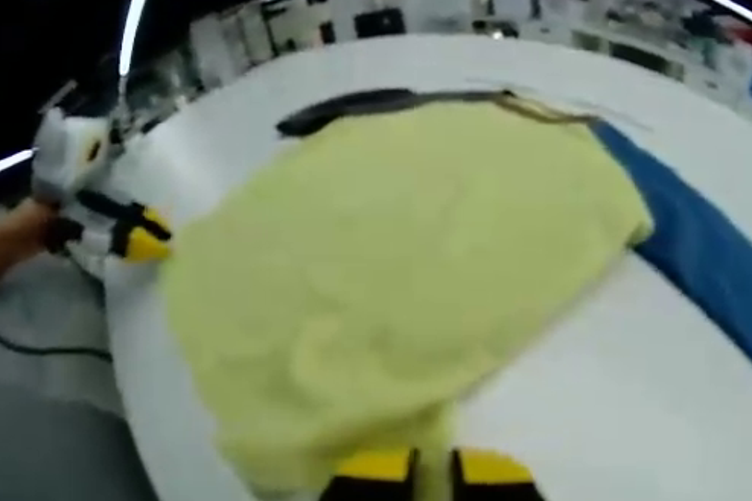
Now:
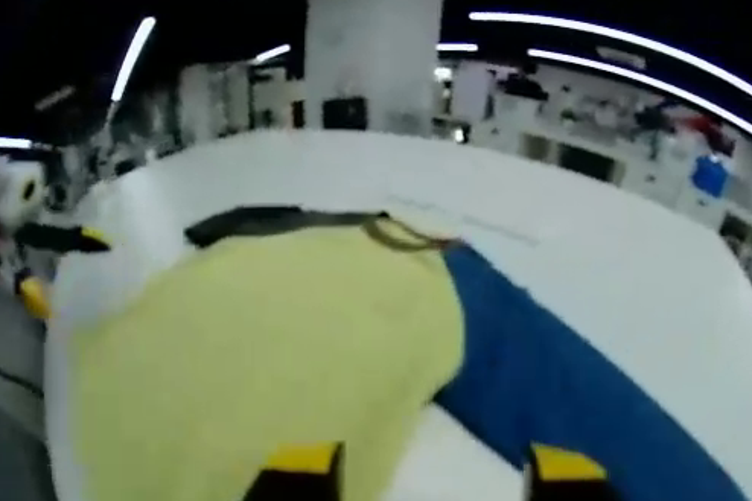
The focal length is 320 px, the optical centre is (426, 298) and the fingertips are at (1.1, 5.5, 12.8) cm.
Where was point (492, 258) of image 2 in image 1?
[632, 137]
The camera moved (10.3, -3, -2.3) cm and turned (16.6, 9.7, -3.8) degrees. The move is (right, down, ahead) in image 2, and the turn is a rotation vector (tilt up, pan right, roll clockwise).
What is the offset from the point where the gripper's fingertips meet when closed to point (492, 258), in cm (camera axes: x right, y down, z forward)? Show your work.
In image 1: (632, 137)
Lens distortion: too large to triangulate
Depth by eye ≈ 36.2 cm
Right of the camera ≈ 7.6 cm
Down from the camera ≈ -4.7 cm
Offset = (right, down, depth) − fingertips = (7.6, -4.7, 36.2) − (1.1, 5.5, 12.8) = (6.5, -10.2, 23.4) cm
Between the fingers? no
